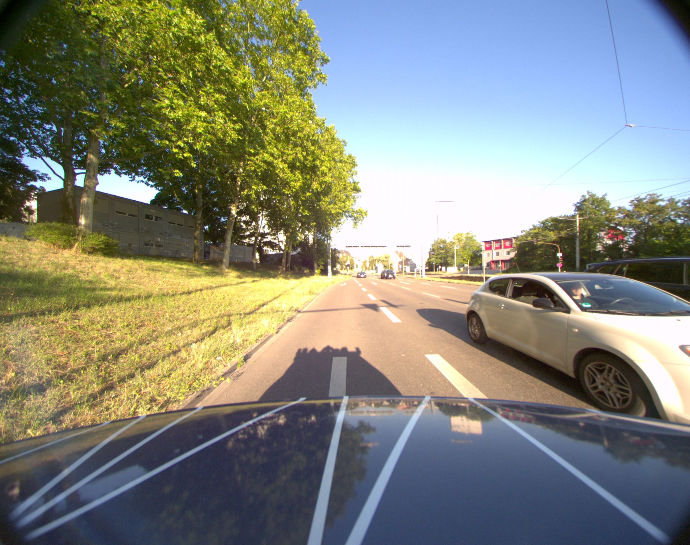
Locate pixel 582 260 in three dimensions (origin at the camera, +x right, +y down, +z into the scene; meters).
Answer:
(46.27, -2.82, 47.42)

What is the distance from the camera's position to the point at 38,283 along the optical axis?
6382 millimetres

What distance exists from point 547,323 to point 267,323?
21.2 ft

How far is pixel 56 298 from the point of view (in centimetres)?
590

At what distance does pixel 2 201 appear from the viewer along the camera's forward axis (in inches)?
870

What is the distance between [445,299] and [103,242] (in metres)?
16.9

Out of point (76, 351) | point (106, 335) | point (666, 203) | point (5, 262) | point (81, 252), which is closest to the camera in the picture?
point (76, 351)

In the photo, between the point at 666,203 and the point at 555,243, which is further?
the point at 555,243

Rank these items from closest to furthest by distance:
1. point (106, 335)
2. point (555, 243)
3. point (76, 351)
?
point (76, 351), point (106, 335), point (555, 243)

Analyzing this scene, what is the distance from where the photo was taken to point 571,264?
47859mm

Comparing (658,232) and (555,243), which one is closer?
(658,232)

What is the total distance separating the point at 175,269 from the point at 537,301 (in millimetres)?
17094

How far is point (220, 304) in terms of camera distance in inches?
381

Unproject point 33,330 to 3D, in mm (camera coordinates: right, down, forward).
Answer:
(-5808, 1024, 4499)

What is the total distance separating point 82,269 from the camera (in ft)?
29.2

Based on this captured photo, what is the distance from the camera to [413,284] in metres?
25.4

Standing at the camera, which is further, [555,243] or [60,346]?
[555,243]

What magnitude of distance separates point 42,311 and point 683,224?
6495 cm

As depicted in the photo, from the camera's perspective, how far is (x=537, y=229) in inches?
2019

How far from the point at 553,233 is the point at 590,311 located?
57.3 meters

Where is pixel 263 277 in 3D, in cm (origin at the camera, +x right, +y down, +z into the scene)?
(-795, 27, 2327)

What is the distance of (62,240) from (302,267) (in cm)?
4613

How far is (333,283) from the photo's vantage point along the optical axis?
2972cm
